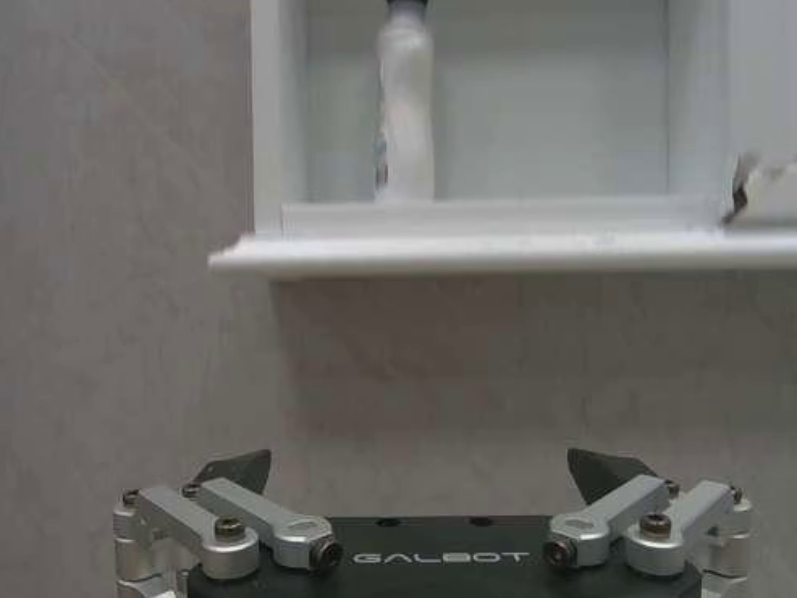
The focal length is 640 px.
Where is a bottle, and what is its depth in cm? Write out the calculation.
Position in the image: (404, 149)
Endpoints: (380, 93), (432, 93)
Span in pixels = 432 − 380 = 52 px
Actual span ≈ 3.5 cm
Depth = focal length × actual span / span in pixels = 640 × 3.5 / 52 = 43.1 cm
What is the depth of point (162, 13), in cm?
50.1
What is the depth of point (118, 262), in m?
0.510
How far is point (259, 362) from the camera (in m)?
0.503
